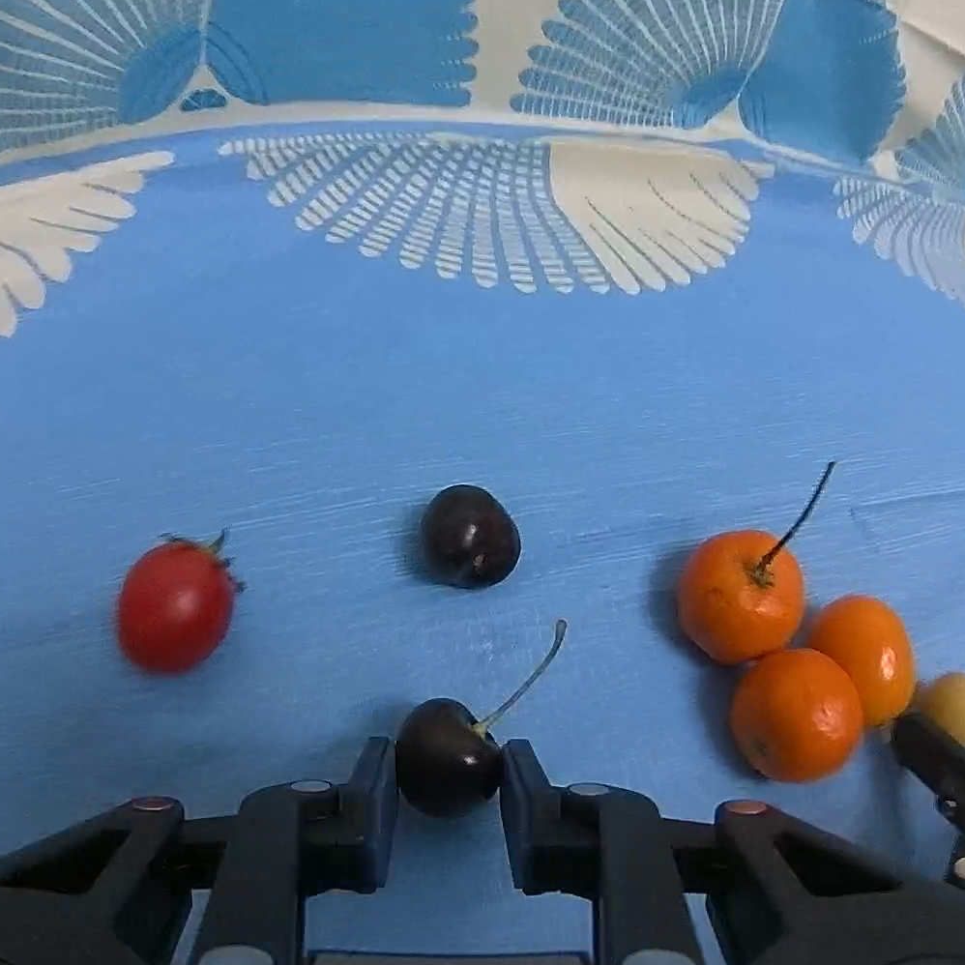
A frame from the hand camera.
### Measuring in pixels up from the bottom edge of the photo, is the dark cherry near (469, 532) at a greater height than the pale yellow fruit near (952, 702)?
Yes

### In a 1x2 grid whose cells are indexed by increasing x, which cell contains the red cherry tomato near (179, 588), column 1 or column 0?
Column 0

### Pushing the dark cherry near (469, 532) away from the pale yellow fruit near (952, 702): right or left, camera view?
Left

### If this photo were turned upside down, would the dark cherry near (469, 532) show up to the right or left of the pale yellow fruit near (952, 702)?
Right

